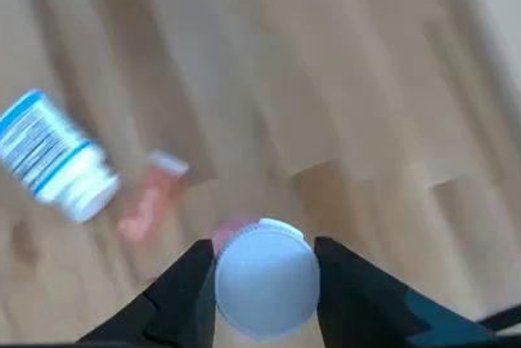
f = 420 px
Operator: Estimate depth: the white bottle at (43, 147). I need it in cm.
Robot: 26.6
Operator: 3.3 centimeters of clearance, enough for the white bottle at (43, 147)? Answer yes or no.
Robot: no
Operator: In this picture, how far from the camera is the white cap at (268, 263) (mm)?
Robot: 98
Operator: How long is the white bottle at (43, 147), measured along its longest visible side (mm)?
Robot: 86
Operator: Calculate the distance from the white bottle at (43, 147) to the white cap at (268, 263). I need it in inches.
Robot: 8.5
